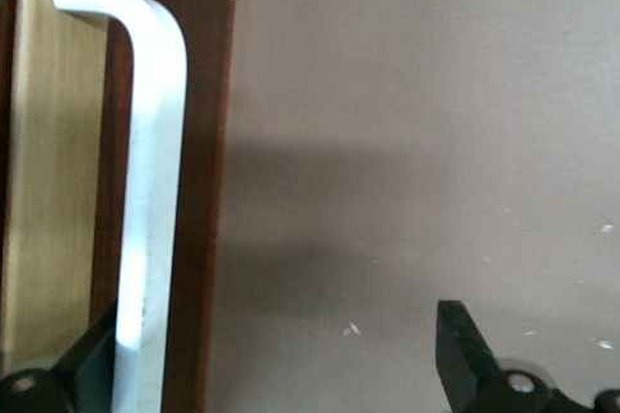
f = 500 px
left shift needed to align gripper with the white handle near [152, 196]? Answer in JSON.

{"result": true}

